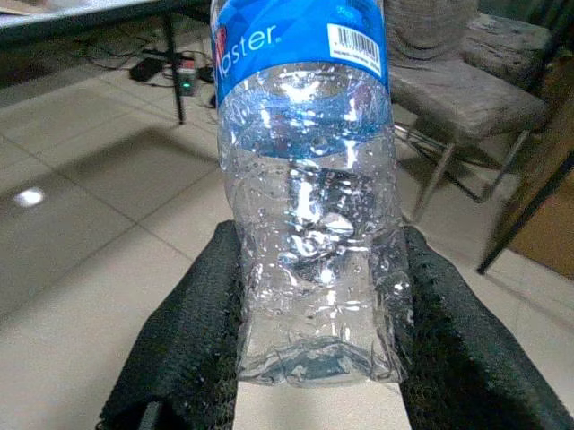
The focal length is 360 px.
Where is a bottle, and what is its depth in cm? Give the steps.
Pixel: (309, 198)
Edge pixels: (227, 198), (395, 184)
Apparent size = sqrt((395 - 227)^2 + (198 - 184)^2) = 169 px
True size ≈ 4.2 cm
Depth = focal length * true size / apparent size = 360 * 4.2 / 169 = 8.9 cm
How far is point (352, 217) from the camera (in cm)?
8.2
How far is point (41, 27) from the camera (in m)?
0.44
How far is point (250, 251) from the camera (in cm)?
8.3
